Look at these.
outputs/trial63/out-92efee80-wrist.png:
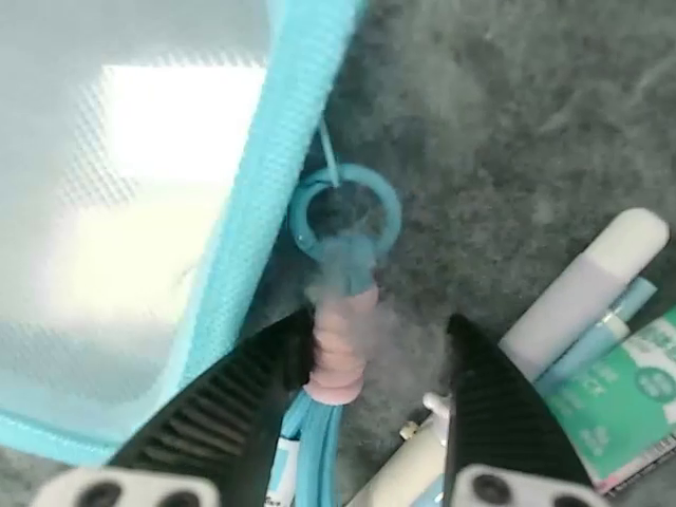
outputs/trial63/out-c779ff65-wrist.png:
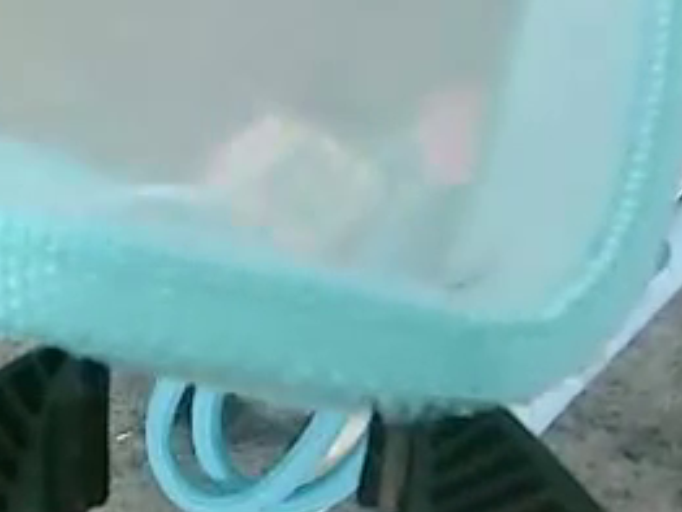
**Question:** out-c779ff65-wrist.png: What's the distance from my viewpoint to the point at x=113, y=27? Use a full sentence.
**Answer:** Looking through the camera, the point at x=113, y=27 is about 0.191m away.

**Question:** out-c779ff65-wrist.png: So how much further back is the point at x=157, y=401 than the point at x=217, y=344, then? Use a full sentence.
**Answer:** The distance from the camera to the point at x=157, y=401 exceeds that to the point at x=217, y=344 by 0.112m.

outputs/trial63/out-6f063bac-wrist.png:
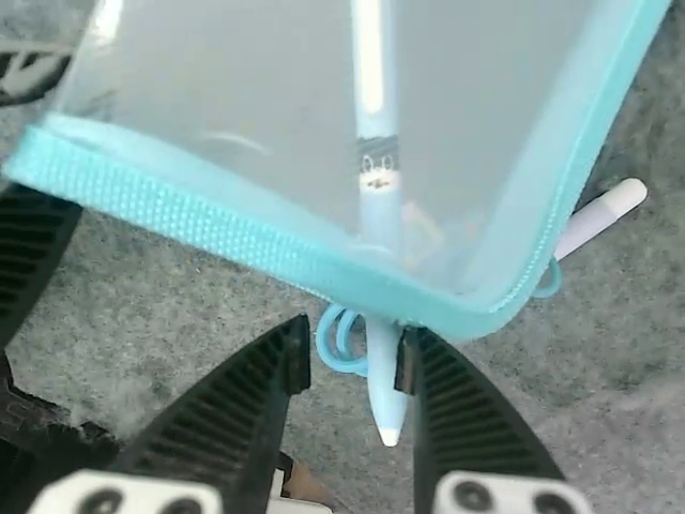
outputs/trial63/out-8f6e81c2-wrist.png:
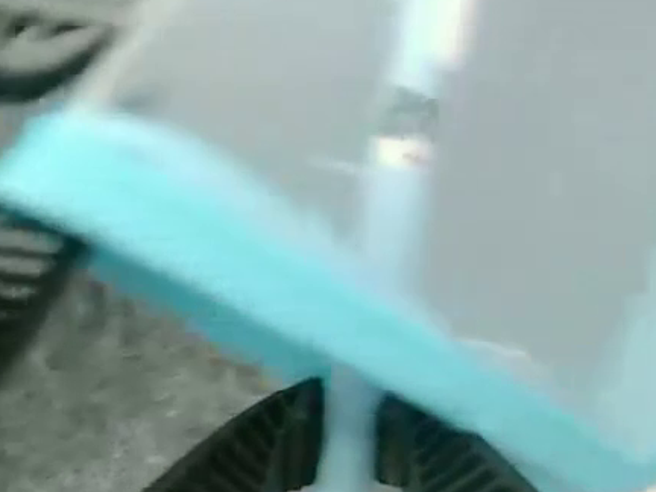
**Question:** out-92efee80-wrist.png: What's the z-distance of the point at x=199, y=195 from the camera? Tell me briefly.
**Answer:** From the lens, the point at x=199, y=195 is about 0.118m away.

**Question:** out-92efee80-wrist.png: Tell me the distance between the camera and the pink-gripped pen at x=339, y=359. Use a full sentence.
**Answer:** Looking through the camera, the pink-gripped pen at x=339, y=359 is about 0.129m away.

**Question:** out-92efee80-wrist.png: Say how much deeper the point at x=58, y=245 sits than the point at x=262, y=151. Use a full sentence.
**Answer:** The depth offset of the point at x=58, y=245 relative to the point at x=262, y=151 is 0.021m.

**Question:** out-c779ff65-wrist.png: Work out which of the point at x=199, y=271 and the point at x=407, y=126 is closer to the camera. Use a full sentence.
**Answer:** Looking at the point at x=199, y=271 and the point at x=407, y=126, the camera sits closer to the point at x=199, y=271.

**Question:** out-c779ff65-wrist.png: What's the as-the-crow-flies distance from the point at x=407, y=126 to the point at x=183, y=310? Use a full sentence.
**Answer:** The 3D distance between the point at x=407, y=126 and the point at x=183, y=310 comes to 0.095m.

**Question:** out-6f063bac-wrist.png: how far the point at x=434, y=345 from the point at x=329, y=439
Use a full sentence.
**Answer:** The distance from the point at x=434, y=345 to the point at x=329, y=439 is 0.162m.

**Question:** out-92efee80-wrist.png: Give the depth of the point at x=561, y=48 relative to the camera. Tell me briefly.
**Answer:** The point at x=561, y=48 is at a depth of 0.103m.

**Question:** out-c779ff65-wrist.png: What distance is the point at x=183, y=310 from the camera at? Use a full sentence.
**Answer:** Along the camera's viewing axis, the point at x=183, y=310 is 0.111m out.

